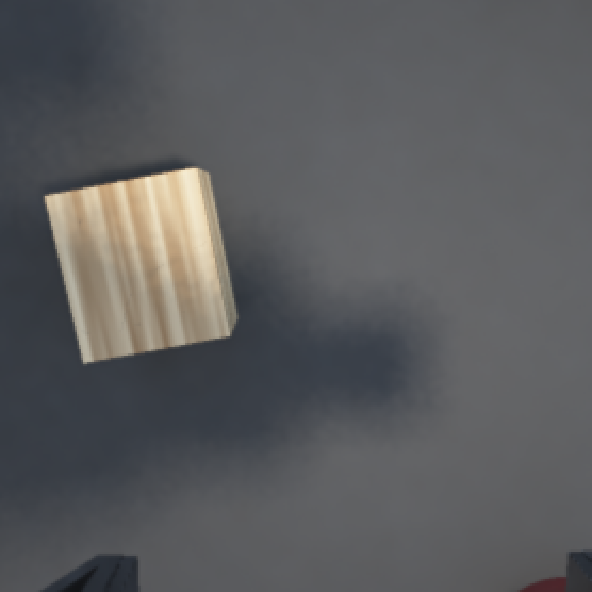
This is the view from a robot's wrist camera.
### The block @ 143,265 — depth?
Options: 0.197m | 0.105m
0.197m

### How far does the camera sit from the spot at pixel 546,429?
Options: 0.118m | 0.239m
0.239m

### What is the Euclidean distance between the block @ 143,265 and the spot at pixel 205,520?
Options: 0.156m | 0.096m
0.096m

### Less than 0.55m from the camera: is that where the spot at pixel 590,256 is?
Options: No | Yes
Yes

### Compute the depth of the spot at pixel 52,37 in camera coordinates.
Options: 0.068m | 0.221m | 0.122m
0.221m

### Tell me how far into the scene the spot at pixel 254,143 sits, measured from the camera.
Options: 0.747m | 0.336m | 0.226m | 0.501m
0.226m

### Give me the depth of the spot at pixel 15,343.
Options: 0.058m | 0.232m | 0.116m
0.232m

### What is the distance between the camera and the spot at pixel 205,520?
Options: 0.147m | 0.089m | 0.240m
0.240m

